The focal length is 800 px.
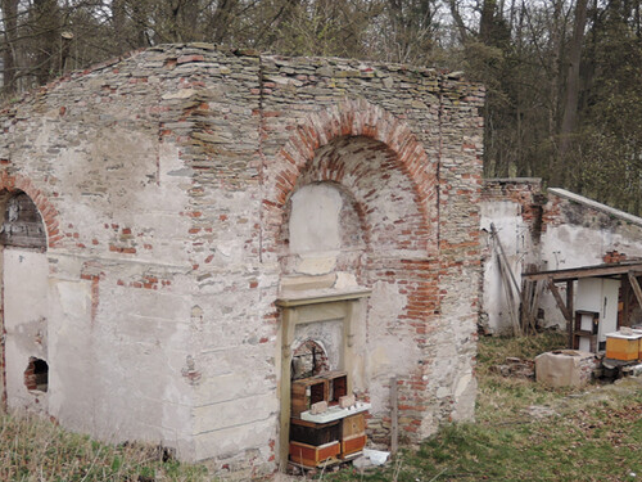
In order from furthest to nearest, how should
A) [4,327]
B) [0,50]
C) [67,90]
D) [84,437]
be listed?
[0,50] → [4,327] → [67,90] → [84,437]

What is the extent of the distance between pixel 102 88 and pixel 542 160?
2049 centimetres

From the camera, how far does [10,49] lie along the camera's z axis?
16807 millimetres

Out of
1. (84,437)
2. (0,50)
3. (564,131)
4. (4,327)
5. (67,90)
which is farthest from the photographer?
(564,131)

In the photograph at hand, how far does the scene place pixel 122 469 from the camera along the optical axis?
21.5 ft

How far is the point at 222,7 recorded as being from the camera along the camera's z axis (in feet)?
53.2

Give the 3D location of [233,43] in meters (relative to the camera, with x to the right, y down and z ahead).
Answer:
(-1.84, -4.11, 16.62)

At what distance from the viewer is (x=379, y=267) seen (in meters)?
10.6

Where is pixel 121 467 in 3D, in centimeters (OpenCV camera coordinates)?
(-166, 188, 660)

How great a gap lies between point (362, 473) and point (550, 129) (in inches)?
791

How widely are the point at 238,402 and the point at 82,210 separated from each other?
281cm

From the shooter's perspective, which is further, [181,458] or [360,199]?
[360,199]

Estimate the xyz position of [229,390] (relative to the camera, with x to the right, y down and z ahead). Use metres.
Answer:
(-0.98, 1.58, 8.48)

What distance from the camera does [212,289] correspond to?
8.27 m

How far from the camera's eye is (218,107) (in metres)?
8.15

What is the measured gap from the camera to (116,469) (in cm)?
662

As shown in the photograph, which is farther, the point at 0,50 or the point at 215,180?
the point at 0,50

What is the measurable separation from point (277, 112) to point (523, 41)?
21458 mm

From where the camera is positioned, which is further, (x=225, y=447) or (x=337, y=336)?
(x=337, y=336)

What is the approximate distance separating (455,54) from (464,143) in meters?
13.8

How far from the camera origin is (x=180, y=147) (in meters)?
8.08

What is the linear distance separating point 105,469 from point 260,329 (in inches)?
105

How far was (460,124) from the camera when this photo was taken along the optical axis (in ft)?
35.0
